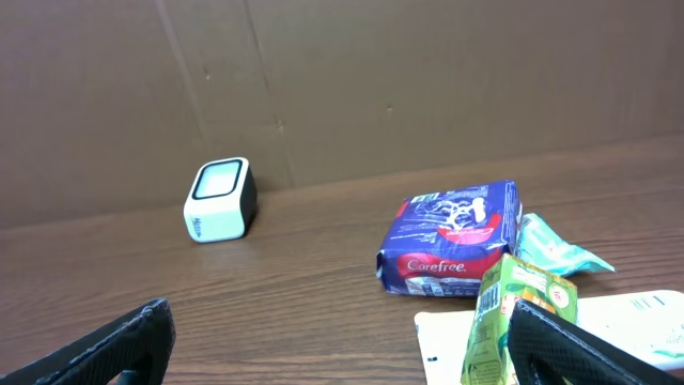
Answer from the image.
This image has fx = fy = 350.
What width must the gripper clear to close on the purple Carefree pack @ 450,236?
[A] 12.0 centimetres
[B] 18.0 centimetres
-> A
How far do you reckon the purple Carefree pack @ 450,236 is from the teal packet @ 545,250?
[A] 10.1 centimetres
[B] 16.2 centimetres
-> A
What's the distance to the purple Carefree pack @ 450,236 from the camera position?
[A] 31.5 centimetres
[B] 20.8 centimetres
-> A
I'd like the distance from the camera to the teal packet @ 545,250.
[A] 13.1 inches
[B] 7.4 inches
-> A
